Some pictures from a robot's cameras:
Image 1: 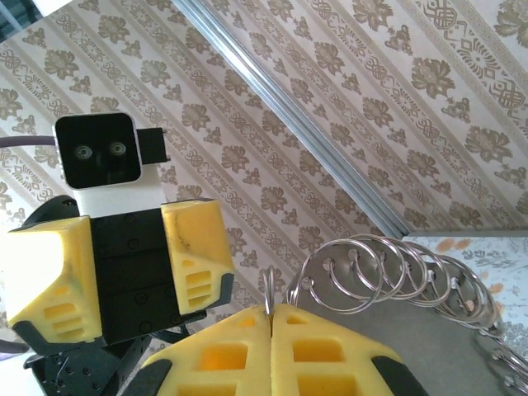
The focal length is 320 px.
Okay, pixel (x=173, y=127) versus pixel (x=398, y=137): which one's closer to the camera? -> pixel (x=398, y=137)
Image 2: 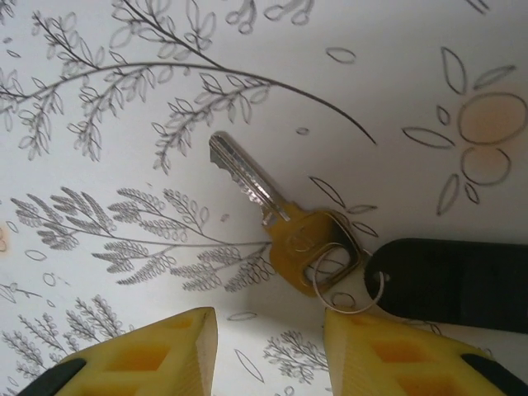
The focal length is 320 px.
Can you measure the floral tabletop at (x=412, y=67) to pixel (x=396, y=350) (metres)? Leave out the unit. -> 0.063
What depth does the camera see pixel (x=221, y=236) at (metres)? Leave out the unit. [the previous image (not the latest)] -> 0.137
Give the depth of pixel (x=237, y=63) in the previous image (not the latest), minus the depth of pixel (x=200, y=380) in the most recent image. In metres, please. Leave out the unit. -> 0.712
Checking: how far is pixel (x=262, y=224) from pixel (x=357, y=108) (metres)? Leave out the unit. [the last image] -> 0.040
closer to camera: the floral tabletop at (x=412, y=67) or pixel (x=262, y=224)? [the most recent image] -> floral tabletop at (x=412, y=67)
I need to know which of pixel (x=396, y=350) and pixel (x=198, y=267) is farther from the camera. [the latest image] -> pixel (x=198, y=267)
